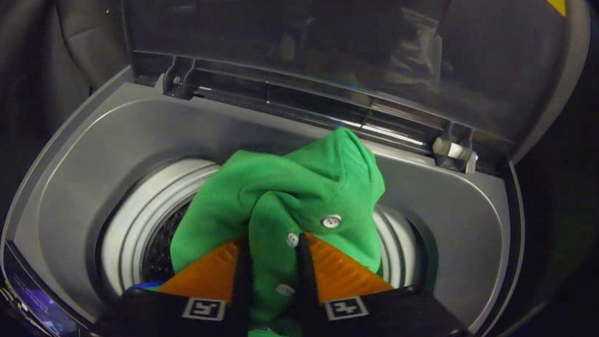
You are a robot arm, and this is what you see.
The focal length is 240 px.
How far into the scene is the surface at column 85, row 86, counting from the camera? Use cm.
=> 56.4 cm
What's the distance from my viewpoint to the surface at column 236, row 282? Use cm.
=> 9.2 cm
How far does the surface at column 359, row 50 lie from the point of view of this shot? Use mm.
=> 160 mm
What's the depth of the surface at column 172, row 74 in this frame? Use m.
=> 0.161 m
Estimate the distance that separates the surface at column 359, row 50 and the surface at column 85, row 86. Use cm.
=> 91.8 cm
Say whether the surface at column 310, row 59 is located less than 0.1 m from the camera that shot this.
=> no
